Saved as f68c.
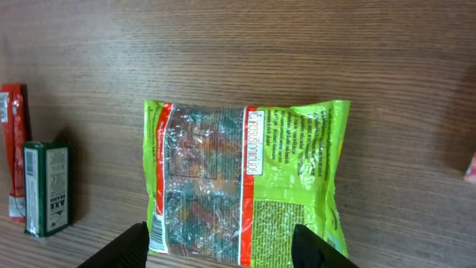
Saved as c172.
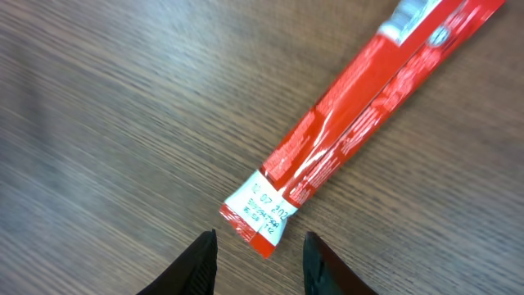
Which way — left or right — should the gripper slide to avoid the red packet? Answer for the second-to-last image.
right
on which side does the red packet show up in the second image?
right
